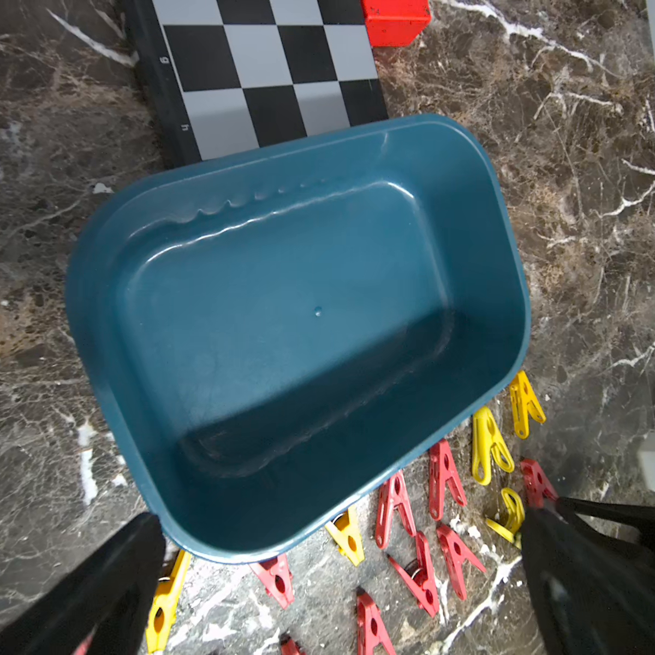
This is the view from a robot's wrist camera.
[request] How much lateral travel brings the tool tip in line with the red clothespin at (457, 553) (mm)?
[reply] right 94 millimetres
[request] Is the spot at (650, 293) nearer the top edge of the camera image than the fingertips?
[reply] yes
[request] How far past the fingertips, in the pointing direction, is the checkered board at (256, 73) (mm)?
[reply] 181 millimetres
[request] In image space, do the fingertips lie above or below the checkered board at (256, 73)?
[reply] below
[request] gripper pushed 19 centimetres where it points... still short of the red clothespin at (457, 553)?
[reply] no
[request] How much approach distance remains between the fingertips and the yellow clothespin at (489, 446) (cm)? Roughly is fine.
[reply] 16 centimetres
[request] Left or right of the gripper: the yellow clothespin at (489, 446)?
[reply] right
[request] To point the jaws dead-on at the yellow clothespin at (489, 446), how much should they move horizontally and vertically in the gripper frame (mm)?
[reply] right 125 millimetres; down 134 millimetres
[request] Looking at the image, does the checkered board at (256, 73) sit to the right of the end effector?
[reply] no
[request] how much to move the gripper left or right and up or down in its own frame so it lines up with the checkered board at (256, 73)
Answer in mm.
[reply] left 45 millimetres; up 109 millimetres
